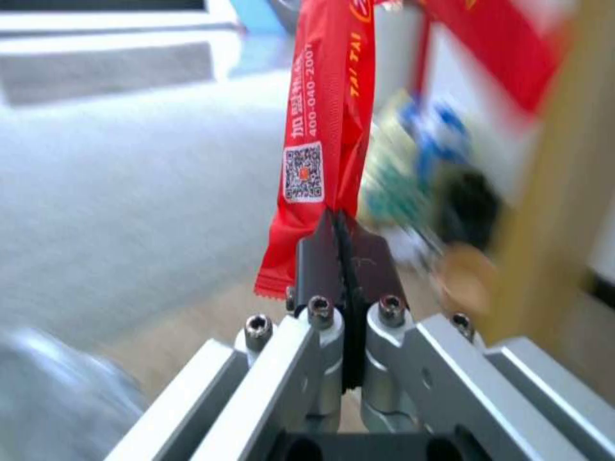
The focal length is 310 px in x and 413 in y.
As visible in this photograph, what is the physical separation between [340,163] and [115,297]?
74.5 centimetres

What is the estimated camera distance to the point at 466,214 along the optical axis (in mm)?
828

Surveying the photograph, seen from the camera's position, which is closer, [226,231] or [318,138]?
[318,138]

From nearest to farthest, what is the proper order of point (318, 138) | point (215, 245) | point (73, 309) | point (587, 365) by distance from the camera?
point (318, 138) → point (587, 365) → point (73, 309) → point (215, 245)

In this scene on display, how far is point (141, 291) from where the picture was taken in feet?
2.408

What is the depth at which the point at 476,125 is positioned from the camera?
2.941ft

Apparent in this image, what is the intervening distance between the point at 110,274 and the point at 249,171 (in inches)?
20.61

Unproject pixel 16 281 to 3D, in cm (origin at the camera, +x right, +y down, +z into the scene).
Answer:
(-72.2, 9.5, 75.9)

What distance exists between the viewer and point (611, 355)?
1.951 feet

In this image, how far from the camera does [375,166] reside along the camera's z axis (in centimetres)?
99.3

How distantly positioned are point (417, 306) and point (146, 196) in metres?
0.878

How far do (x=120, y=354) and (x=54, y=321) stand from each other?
0.673 feet

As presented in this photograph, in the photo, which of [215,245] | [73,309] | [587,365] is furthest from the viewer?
[215,245]

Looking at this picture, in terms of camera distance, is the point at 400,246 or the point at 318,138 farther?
the point at 400,246

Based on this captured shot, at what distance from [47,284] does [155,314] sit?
31.3 centimetres

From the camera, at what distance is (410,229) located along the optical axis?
0.857m

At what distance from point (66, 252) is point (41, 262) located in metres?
0.055

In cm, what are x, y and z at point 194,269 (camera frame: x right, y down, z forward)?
(-29.0, 7.6, 78.8)

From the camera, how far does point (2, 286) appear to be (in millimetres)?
748

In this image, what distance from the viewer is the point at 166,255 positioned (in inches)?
32.46

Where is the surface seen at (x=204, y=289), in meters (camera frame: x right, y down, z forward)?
(-0.248, 0.105, 0.737)

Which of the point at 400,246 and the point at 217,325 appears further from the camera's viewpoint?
the point at 400,246

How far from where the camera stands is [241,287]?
0.730 m
